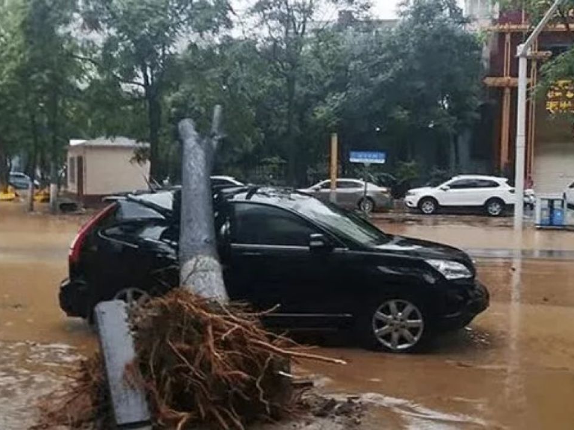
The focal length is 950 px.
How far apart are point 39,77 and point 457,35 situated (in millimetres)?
17799

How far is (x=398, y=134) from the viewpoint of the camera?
41111 millimetres

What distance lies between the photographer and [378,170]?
4227 centimetres

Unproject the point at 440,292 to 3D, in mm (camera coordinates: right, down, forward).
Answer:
(1375, 690, 8495)

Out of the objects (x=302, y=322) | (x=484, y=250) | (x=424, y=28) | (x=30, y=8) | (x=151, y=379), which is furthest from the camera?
(x=424, y=28)

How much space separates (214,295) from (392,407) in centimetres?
150

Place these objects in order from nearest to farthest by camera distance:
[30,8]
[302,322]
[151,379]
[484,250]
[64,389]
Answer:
[151,379], [64,389], [302,322], [484,250], [30,8]

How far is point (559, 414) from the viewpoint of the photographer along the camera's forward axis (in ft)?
21.7

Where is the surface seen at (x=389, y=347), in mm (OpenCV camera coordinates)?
(926, 1201, 8624)

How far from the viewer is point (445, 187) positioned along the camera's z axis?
114 feet

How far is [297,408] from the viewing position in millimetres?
6273

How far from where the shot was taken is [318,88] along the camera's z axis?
41.0 m

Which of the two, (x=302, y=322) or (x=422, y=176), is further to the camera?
(x=422, y=176)

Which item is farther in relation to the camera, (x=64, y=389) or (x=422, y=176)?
(x=422, y=176)

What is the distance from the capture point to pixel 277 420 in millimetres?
6044

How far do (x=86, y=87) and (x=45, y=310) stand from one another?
21343 millimetres

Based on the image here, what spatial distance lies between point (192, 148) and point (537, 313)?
4997 millimetres

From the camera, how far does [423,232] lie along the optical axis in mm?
24701

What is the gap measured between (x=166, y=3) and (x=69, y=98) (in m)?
5.36

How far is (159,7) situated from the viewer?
2851 centimetres

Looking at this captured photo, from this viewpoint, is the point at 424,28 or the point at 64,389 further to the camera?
the point at 424,28

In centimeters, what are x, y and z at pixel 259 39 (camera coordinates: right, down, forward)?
(-102, -659, 3586)

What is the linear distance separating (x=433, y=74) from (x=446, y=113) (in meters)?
1.86
